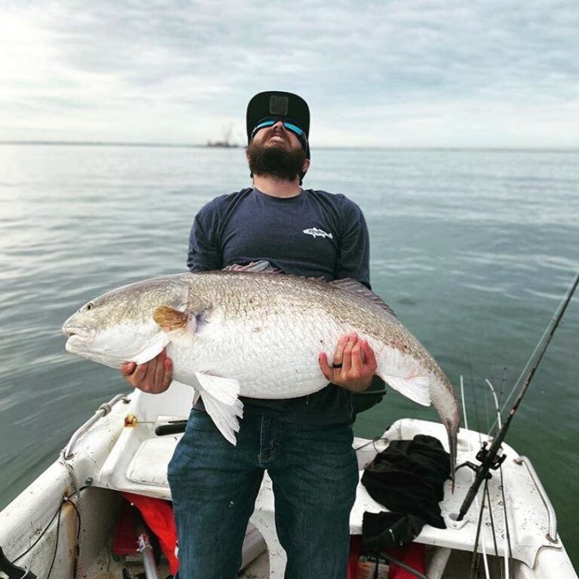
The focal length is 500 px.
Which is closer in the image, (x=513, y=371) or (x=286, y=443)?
(x=286, y=443)

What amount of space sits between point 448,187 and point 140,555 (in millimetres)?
37868

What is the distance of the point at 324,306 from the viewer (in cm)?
254

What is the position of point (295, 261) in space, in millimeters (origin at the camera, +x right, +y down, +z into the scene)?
(37, -161, 2832)

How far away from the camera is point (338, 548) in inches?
104

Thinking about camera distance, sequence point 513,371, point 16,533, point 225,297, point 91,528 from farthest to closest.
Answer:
point 513,371, point 91,528, point 16,533, point 225,297

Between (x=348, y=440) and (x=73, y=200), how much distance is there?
1141 inches

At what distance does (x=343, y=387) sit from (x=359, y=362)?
0.66 ft

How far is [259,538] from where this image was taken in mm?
3916

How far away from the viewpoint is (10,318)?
33.5 ft

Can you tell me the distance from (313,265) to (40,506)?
2327mm

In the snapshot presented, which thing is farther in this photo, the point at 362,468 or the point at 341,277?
the point at 362,468

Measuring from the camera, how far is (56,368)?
813cm

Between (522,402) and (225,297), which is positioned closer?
(225,297)

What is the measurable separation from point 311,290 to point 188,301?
0.64 m

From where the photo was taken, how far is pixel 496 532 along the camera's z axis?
3166mm

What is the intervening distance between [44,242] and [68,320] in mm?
16859

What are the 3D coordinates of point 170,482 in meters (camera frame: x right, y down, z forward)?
(-0.63, 1.02, 2.62)

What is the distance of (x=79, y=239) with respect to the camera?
18.3 metres

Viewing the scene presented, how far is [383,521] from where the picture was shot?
321 centimetres

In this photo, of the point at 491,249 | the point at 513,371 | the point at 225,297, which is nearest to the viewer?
the point at 225,297

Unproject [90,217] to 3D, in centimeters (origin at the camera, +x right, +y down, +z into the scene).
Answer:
(-922, -334, 2306)

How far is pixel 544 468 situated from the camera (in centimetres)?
609
